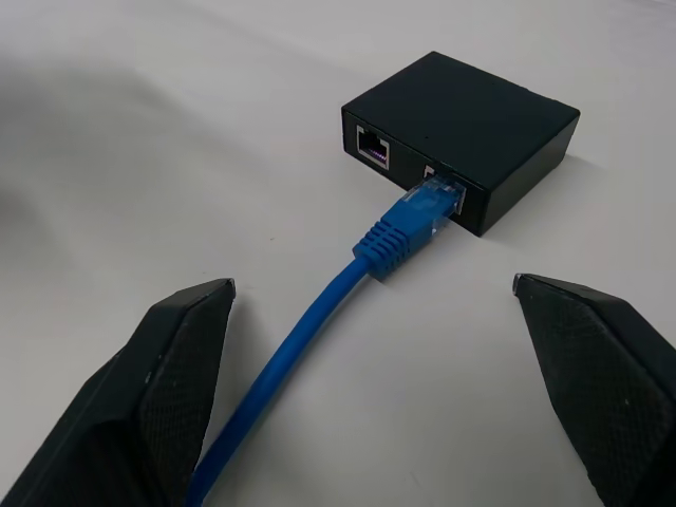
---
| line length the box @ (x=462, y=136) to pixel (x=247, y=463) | 0.100 m |
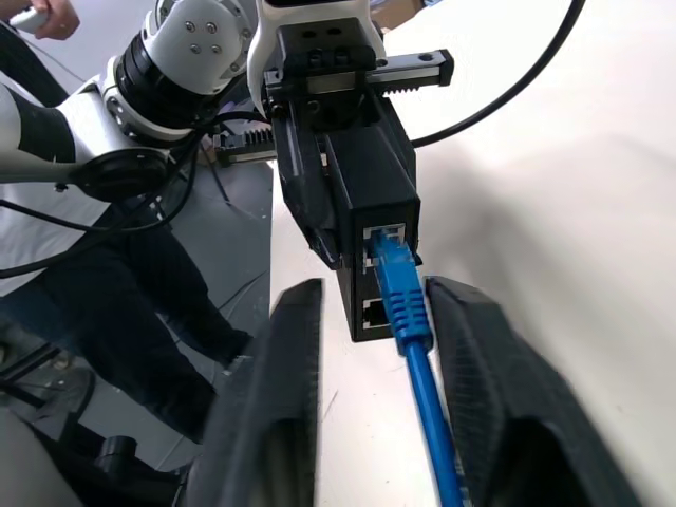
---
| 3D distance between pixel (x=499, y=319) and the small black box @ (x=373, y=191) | 0.047 m |
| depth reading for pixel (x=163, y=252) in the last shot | 0.865 m |
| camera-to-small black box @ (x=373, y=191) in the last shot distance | 0.106 m |
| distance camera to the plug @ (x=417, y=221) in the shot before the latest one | 0.108 m |
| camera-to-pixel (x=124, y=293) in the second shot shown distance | 0.751 m |
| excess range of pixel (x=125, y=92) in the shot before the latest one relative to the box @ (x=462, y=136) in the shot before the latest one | 0.058 m |
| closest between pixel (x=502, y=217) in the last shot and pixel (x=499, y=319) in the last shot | pixel (x=499, y=319) in the last shot |
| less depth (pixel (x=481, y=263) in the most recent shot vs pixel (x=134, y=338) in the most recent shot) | pixel (x=481, y=263) in the most recent shot |
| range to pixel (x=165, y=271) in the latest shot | 0.869 m |
